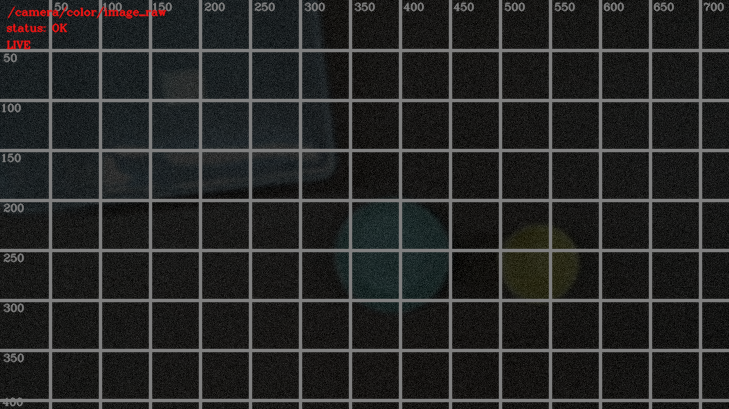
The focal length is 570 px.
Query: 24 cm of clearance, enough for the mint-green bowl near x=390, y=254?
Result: yep
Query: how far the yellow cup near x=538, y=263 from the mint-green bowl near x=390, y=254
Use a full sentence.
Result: In the real scene, the yellow cup near x=538, y=263 and the mint-green bowl near x=390, y=254 are separated by 16.1 cm, point to point.
